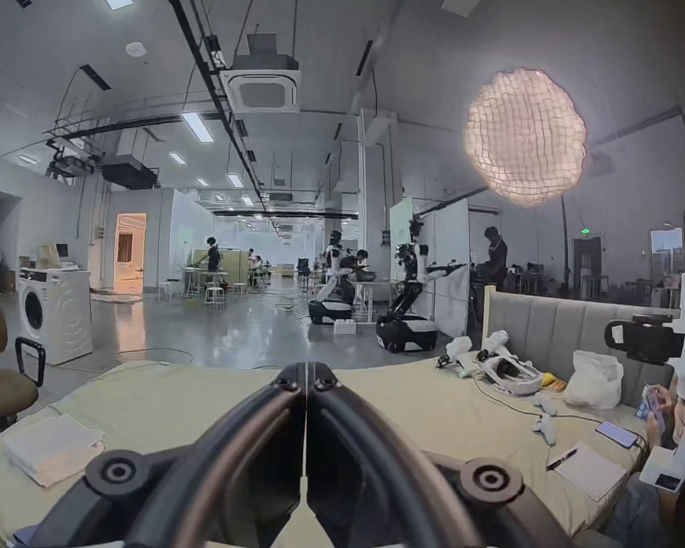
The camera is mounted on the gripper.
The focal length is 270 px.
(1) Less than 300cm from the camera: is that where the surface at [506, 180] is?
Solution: yep
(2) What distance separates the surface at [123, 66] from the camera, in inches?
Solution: That's 123.5in.
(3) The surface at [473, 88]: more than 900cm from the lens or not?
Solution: nope
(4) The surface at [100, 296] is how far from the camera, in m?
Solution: 4.511m.
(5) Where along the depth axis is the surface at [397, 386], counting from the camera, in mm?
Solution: 1086mm.
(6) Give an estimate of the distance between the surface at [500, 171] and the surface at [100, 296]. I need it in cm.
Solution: Straight line: 735.4cm.
